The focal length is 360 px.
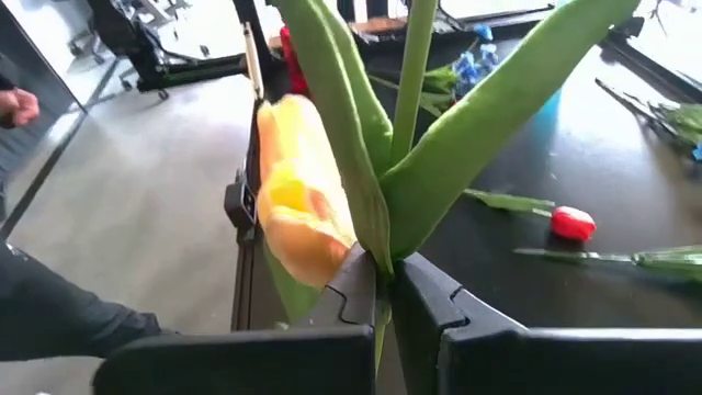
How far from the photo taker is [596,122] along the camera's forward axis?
1.907 feet

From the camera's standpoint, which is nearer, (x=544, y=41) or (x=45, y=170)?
(x=544, y=41)

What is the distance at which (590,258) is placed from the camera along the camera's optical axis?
0.419m

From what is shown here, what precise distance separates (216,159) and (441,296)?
202.3 centimetres

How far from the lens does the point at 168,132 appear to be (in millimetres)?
2155

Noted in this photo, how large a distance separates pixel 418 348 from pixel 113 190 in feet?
7.179

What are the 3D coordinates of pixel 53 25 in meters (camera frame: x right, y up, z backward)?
(-2.159, 1.213, -2.499)

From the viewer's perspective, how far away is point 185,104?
92.82 inches

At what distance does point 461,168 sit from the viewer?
3.72 inches

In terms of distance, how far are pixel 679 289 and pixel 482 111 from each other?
451 millimetres

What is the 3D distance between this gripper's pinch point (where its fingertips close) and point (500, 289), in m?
0.342

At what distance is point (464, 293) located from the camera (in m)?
0.072

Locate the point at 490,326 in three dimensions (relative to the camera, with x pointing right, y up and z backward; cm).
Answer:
(2.2, -2.1, -5.9)

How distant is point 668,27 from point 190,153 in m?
2.029

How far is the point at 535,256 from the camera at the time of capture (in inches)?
16.84

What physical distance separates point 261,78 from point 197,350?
30.31 inches

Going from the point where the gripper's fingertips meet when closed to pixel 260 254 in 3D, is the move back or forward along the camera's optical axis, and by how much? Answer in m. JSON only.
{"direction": "forward", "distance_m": 0.356}

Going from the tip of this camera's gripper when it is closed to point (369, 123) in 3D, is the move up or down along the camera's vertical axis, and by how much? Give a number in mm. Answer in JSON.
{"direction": "up", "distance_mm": 40}

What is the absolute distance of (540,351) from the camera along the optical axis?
0.035m

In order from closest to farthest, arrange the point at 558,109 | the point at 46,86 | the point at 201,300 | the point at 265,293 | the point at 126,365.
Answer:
the point at 126,365 → the point at 265,293 → the point at 558,109 → the point at 201,300 → the point at 46,86

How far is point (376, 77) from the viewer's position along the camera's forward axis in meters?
0.732

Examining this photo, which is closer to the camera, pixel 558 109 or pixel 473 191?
pixel 473 191

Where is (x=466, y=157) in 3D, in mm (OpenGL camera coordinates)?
(29, 10, -94)

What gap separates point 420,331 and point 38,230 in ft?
7.378

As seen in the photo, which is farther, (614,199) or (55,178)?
(55,178)

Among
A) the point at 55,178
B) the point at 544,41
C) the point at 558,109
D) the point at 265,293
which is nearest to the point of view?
the point at 544,41

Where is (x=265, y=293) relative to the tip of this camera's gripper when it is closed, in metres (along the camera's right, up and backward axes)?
(-0.121, -0.097, -0.317)
